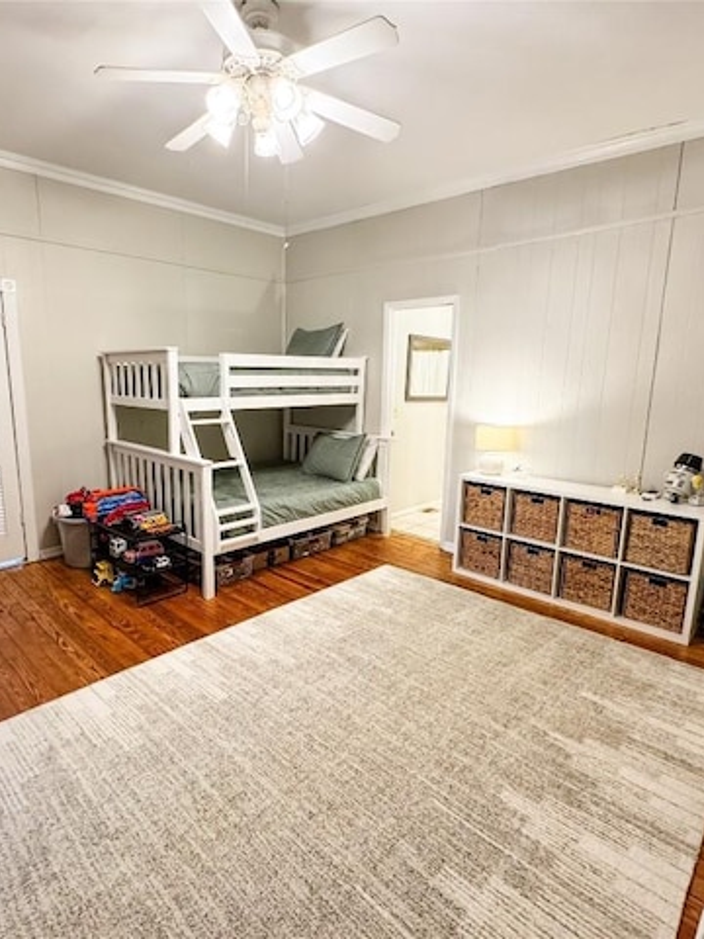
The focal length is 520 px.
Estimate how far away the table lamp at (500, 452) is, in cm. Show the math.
Opposite edges: (497, 425), (497, 475)
Physical size ≈ 34.2 cm
Size in the image = 475 - 425 = 50 px
Depth = focal length * physical size / size in the image = 520 * 34.2 / 50 = 355.7 cm
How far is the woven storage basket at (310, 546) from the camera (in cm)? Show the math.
Opposite edges: (291, 551), (331, 537)
Physical size ≈ 32.8 cm
Size in the image = sqrt((331 - 291)^2 + (551 - 537)^2) = 42 px
Depth = focal length * physical size / size in the image = 520 * 32.8 / 42 = 406.1 cm
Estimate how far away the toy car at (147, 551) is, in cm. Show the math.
Opposite edges: (121, 553), (167, 553)
Physical size ≈ 29.2 cm
Size in the image = 167 - 121 = 46 px
Depth = focal length * physical size / size in the image = 520 * 29.2 / 46 = 330.1 cm
